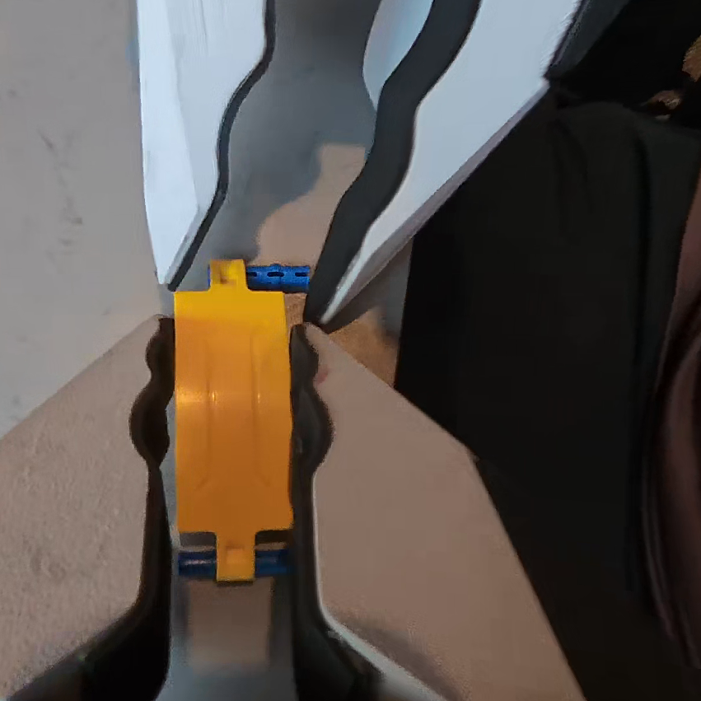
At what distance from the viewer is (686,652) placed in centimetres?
24.3

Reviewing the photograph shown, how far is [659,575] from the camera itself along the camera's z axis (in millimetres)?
252

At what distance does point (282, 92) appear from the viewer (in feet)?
0.569

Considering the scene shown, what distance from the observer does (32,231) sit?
150 mm

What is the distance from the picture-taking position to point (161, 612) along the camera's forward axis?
71mm

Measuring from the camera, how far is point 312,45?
17.9 centimetres
